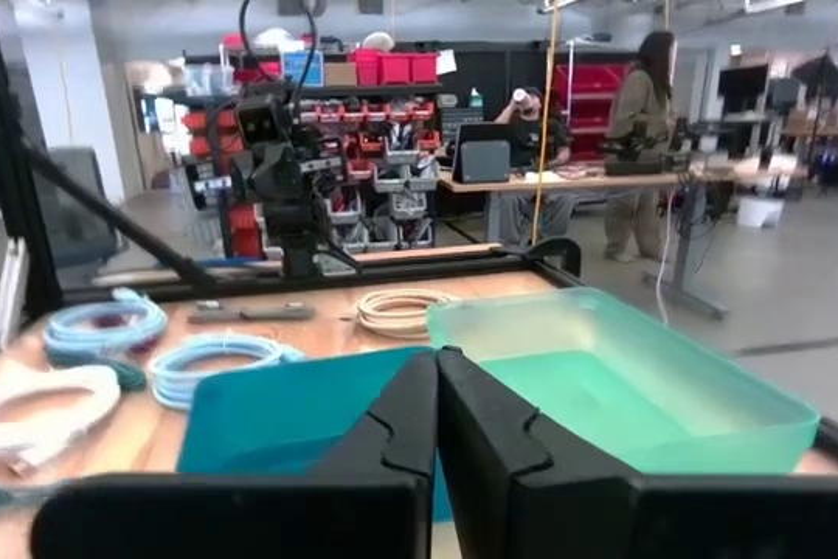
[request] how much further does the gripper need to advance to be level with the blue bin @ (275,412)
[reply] 24.2 cm
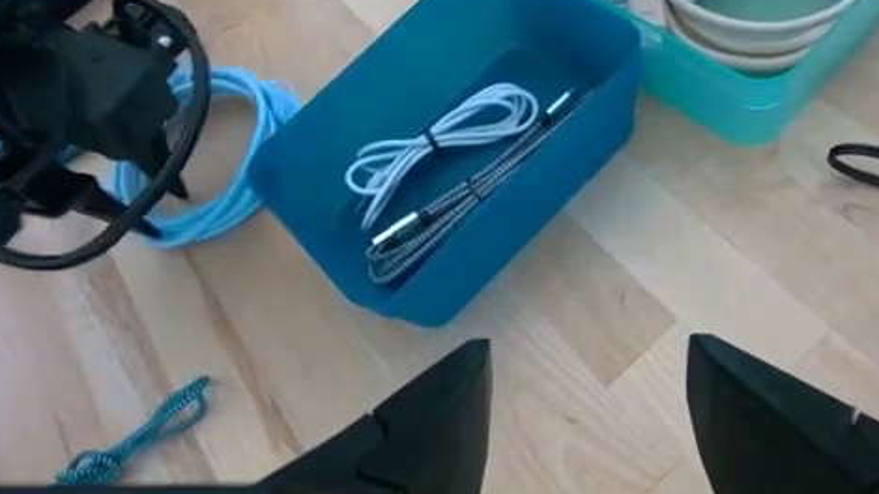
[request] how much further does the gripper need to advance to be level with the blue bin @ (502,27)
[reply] 30.5 cm
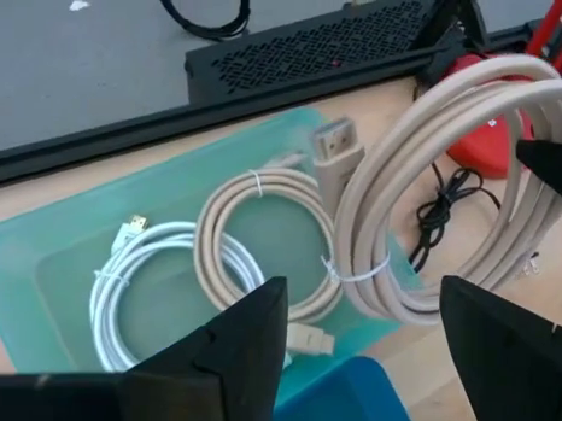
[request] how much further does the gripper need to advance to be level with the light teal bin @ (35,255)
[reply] 16.6 cm
